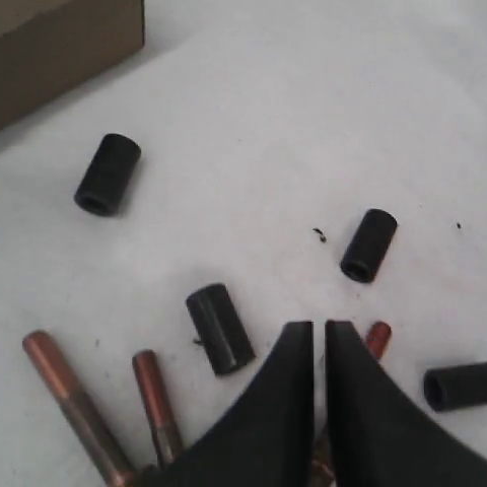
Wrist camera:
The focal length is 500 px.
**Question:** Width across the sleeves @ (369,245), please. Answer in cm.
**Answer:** 1.7 centimetres

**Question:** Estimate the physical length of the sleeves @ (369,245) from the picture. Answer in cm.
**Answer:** 3.8 centimetres

